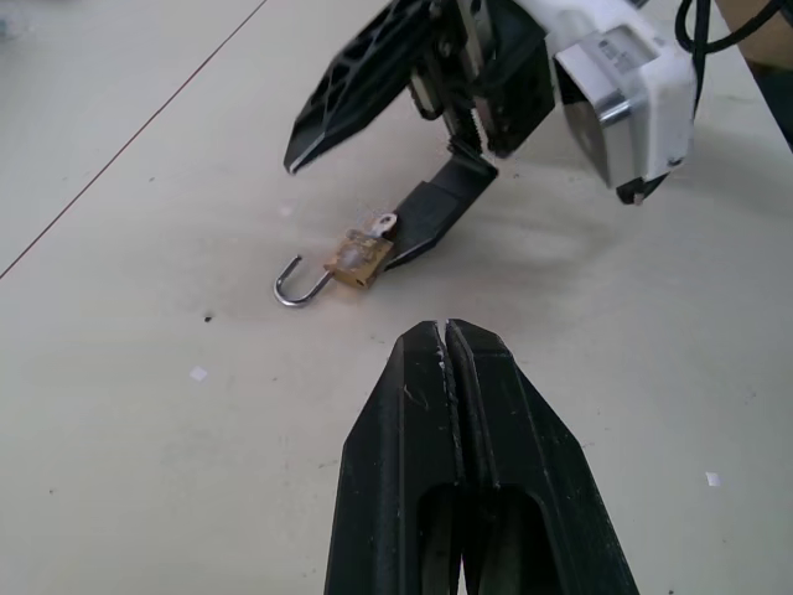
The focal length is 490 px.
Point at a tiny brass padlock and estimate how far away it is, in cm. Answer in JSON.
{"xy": [362, 254], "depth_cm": 20.8}
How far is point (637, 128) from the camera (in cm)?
15.5
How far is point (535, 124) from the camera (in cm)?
19.1
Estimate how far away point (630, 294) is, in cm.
22.2
